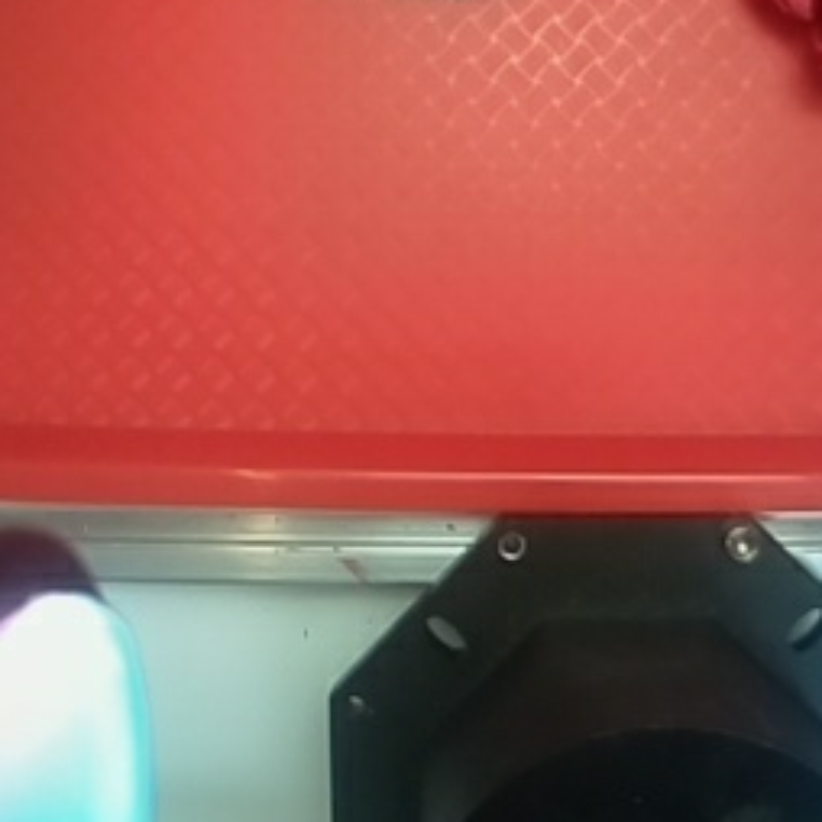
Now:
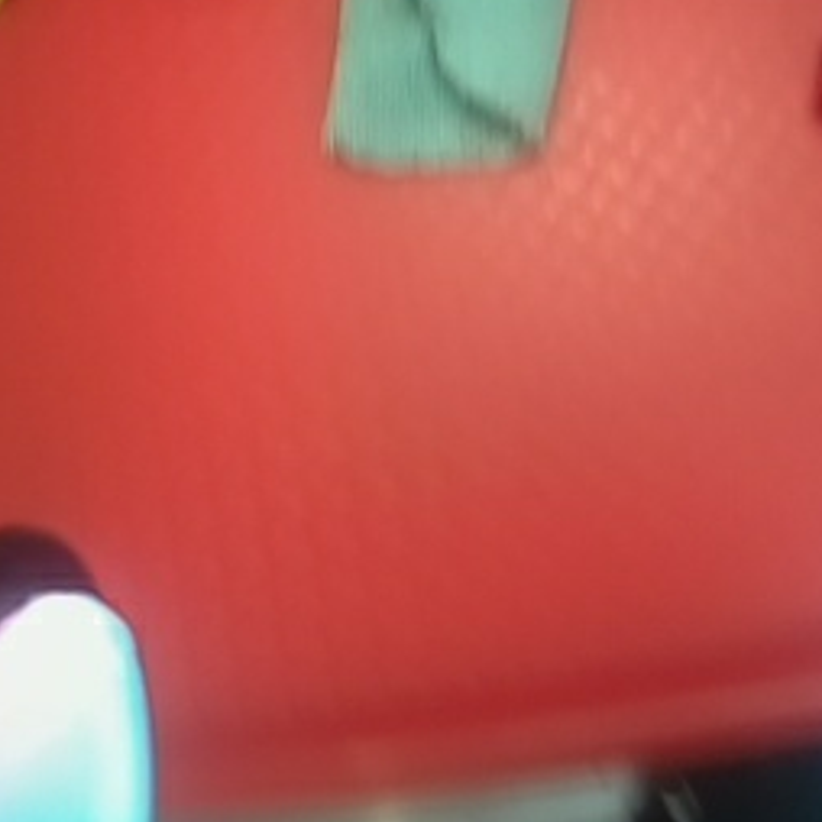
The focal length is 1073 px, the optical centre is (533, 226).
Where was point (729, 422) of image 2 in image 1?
[616, 249]
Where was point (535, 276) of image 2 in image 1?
[470, 95]
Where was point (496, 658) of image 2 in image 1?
[380, 416]
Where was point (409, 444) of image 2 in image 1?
[335, 221]
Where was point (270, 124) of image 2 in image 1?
out of view
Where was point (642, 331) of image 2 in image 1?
[555, 158]
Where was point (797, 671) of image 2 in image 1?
[635, 466]
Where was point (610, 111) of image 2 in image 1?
out of view
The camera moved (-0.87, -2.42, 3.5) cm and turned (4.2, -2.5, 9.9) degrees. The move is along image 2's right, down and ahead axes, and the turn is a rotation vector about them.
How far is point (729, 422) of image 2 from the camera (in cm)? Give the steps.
In image 1: (616, 249)
Lens distortion: small
With the camera's turn undone = (616, 249) rotated by (-4.2, 2.5, -9.9) degrees = (673, 309)
Disparity in y = 309 - 422 = -113 px
Pixels from centre = 309 - 226 = 83 px
Depth = (focal length * move down - pixels from centre * move ahead) / disparity = (1073 * (-2.42) - 83 * 3.5) / (-113) = (-2596.66 - 290.5) / (-113) = -2887.16 / (-113) = 25.6 cm
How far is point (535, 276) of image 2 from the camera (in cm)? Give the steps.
In image 1: (470, 95)
Lens distortion: small
With the camera's turn undone = (470, 95) rotated by (-4.2, 2.5, -9.9) degrees = (502, 183)
Disparity in y = 183 - 276 = -93 px
Pixels from centre = 183 - 226 = -43 px
Depth = (focal length * move down - pixels from centre * move ahead) / disparity = (1073 * (-2.42) - (-43) * 3.5) / (-93) = (-2596.66 - (-150.5)) / (-93) = -2446.16 / (-93) = 26.3 cm
